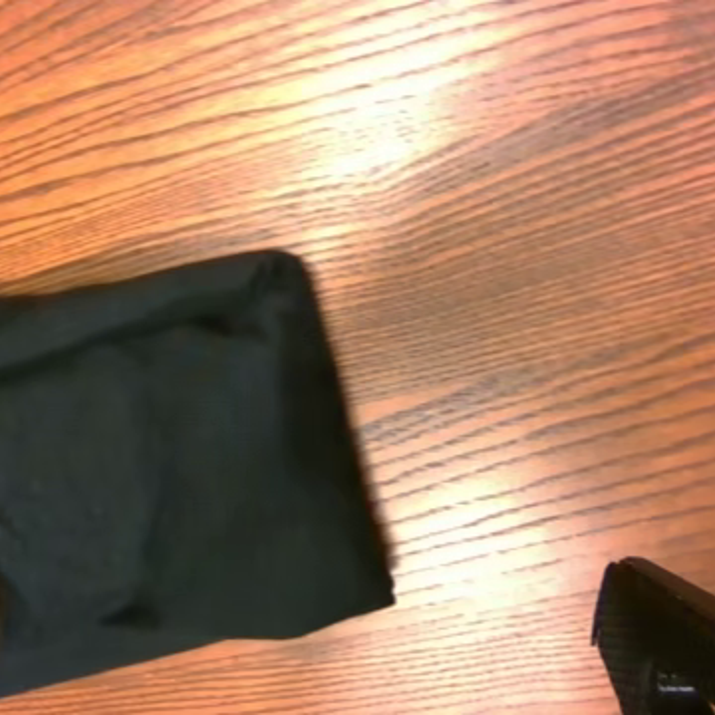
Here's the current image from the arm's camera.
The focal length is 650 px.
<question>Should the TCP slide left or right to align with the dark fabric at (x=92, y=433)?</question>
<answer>Looks like left.</answer>
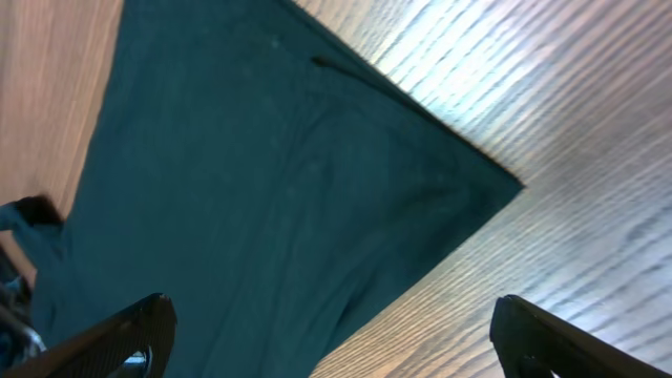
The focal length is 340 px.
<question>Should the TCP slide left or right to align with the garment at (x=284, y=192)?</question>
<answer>Looks like left.</answer>
